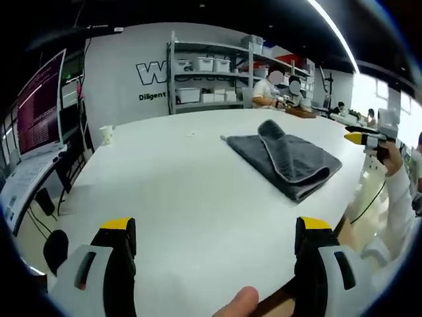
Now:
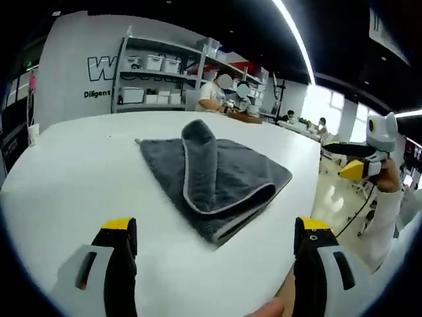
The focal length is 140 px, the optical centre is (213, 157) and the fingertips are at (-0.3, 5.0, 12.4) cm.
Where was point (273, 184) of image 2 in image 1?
[328, 167]
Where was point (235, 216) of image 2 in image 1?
[306, 185]
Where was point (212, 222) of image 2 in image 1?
[295, 187]
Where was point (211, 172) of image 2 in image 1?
[289, 159]
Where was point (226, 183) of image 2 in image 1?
[298, 166]
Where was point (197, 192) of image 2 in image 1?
[283, 171]
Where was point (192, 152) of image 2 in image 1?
[270, 145]
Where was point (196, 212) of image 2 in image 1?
[285, 181]
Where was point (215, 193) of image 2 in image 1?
[293, 172]
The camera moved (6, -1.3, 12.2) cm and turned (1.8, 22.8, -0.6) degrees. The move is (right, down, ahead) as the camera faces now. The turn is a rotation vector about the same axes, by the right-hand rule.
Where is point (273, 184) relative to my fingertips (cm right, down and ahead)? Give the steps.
In image 1: (328, 167)
Lens distortion: too large to triangulate
Depth by eye ≈ 23.5 cm
Right of the camera ≈ 11.1 cm
Down from the camera ≈ 4.9 cm
From the fingertips = (right, down, depth) − fingertips = (11.1, 4.9, 23.5) − (-0.3, 5.0, 12.4) = (11.4, -0.1, 11.1) cm
If I closed now, would that point be between the fingertips? no
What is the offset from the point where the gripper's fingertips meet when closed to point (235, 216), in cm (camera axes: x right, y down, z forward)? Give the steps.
In image 1: (306, 185)
Lens distortion: significant, but it mostly cancels in the depth
Without the rotation = (306, 185) rotated by (-1.8, -22.8, 0.6) degrees = (240, 186)
Disparity in y = 186 − 216 = -30 px
Pixels from centre = 186 − 157 = 29 px
Depth = (focal length × move down − pixels from centre × move ahead) / disparity = (140 × (-1.3) − 29 × 12.2) / (-30) = (-182 − 353.8) / (-30) = -535.8 / (-30) = 17.9 cm
Right of the camera ≈ 3.1 cm
Down from the camera ≈ 8.0 cm
From the fingertips = (right, down, depth) − fingertips = (3.1, 8.0, 17.9) − (-0.3, 5.0, 12.4) = (3.4, 3.0, 5.5) cm
If I closed now, would that point be between the fingertips? no
